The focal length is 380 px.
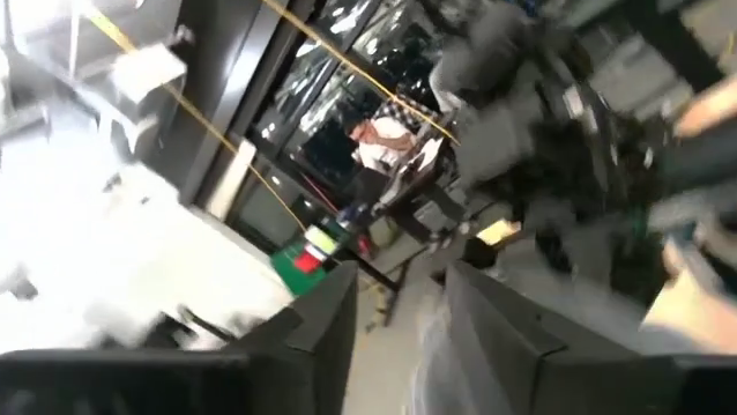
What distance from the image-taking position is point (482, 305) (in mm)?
79

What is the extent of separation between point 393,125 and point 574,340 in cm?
327.9

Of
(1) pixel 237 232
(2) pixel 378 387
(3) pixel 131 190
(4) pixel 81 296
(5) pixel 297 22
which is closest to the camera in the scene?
(2) pixel 378 387

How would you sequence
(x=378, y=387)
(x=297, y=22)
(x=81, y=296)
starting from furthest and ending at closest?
(x=81, y=296)
(x=297, y=22)
(x=378, y=387)

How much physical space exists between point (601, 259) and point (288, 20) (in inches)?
143.38

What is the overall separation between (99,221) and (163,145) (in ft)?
3.59

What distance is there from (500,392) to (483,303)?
0.056ft

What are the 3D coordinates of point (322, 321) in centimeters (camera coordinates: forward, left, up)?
(6.6, 0.8, -2.0)

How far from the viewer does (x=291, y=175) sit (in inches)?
172.76

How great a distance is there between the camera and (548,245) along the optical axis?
207mm

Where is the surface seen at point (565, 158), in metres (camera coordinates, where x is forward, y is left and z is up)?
(0.193, -0.103, 0.025)

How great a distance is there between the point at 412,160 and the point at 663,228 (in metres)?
2.50

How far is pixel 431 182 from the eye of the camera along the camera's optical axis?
2.23 meters

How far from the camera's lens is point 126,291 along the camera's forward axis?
4.11m

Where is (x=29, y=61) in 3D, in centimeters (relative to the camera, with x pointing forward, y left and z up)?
(254.8, 230.3, 98.9)

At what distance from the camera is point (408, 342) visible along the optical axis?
282.3cm

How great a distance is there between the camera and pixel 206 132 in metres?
4.21

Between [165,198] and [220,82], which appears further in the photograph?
[165,198]

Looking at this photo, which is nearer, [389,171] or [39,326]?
[389,171]

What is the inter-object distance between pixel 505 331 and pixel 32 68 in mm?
3583

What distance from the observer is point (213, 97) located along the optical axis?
151.79 inches

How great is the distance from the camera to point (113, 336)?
12.806 ft
